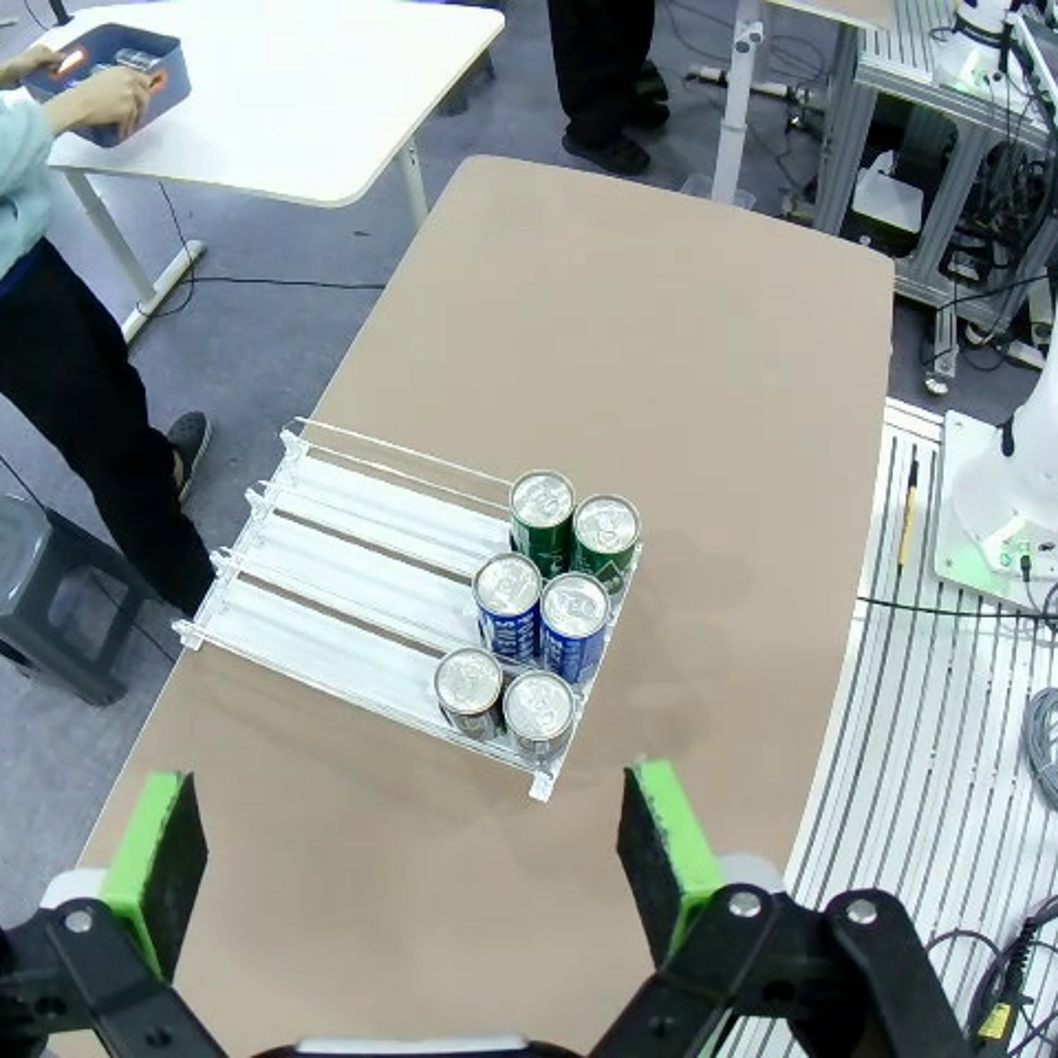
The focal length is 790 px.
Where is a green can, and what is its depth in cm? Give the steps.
Pixel: (538, 497)
Opposite edges: (512, 524), (571, 524)
Size in pixels = 571 − 512 = 59 px
True size ≈ 4.6 cm
Depth = focal length × true size ÷ size in pixels = 790 × 4.6 ÷ 59 = 61.6 cm
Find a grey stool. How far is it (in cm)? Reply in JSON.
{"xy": [9, 552], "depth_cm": 142.4}
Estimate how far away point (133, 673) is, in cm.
172.1
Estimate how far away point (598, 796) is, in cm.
64.3
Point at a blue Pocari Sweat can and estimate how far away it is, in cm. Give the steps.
Pixel: (510, 583)
Opposite edges: (479, 608), (538, 608)
Size in pixels = 538 − 479 = 59 px
True size ≈ 4.4 cm
Depth = focal length × true size ÷ size in pixels = 790 × 4.4 ÷ 59 = 58.9 cm
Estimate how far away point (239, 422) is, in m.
2.032
